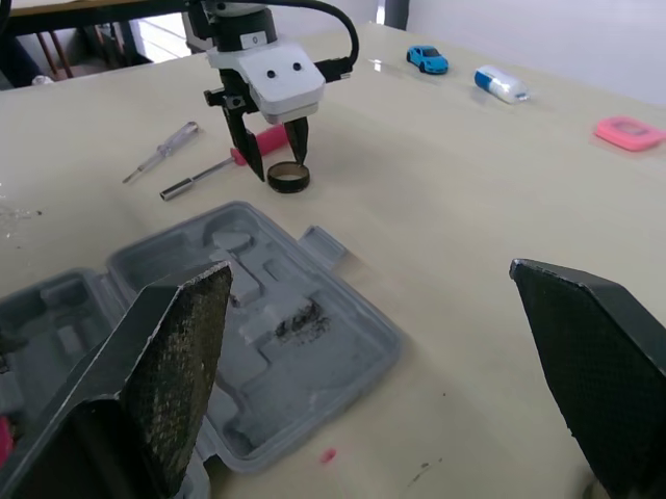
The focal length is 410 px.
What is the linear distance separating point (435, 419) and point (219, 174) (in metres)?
0.315

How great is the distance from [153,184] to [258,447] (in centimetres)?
29.9

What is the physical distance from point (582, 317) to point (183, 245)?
294 mm

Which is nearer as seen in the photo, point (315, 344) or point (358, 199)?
point (315, 344)

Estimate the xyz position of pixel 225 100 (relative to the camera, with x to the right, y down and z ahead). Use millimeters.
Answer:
(-82, -115, 312)

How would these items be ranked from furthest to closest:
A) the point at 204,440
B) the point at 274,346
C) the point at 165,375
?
the point at 274,346
the point at 204,440
the point at 165,375

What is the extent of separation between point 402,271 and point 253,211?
132 mm

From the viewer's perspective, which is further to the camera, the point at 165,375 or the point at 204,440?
the point at 204,440

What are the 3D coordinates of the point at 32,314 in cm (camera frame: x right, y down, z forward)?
(-20.2, 4.4, 27.2)

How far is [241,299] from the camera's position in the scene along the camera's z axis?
27.5 cm

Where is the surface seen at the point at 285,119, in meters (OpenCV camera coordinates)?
(-0.031, -0.087, 0.271)

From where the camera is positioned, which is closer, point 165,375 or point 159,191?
point 165,375

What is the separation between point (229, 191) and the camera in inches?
15.68

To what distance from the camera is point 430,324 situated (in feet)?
0.919

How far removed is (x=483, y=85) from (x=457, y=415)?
0.516 m

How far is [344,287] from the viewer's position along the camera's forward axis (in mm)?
277

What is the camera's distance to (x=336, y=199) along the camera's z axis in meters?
0.392

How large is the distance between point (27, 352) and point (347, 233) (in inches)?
9.47

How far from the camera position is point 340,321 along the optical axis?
10.35 inches

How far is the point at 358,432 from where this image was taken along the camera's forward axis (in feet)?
0.731

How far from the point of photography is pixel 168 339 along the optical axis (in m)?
0.066

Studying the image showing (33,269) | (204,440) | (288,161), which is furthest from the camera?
(288,161)

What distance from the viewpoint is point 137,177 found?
1.368ft
